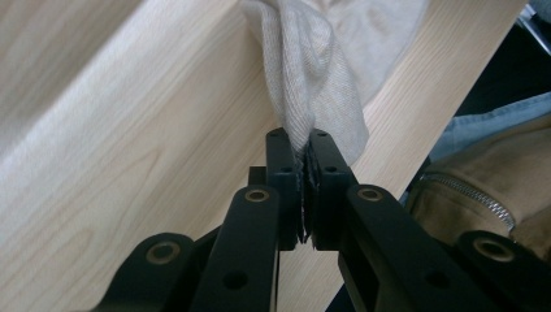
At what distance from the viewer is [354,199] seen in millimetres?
74

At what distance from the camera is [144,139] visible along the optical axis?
0.14 metres

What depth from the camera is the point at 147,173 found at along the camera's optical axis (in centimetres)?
13.8

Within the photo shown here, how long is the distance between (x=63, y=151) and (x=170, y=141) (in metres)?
0.05

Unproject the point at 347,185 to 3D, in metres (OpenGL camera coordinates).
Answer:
(0.021, -0.008, -0.083)

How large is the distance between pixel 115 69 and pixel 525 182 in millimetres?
271

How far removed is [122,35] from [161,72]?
2.4cm

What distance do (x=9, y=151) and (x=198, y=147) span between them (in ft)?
0.27

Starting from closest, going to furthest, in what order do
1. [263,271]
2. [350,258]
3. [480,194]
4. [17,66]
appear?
[263,271] < [350,258] < [17,66] < [480,194]

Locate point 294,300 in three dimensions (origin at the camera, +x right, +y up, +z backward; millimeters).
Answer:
(10, -80, -155)

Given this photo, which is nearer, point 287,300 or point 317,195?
point 317,195

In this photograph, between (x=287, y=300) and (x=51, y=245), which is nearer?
(x=51, y=245)

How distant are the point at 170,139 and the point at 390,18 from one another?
0.14m

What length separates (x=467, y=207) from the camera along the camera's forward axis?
0.21 metres

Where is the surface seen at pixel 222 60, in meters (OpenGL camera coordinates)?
(-0.027, 0.050, -0.146)

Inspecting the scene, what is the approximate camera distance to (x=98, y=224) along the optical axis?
0.437ft

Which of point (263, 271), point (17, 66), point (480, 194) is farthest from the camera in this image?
point (480, 194)

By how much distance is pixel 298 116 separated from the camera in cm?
10.4

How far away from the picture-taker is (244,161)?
0.15 meters

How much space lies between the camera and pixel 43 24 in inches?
5.03

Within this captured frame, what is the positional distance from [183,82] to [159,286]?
112 mm

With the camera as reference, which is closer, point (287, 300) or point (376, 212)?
point (376, 212)

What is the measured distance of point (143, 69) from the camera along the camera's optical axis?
0.14 m
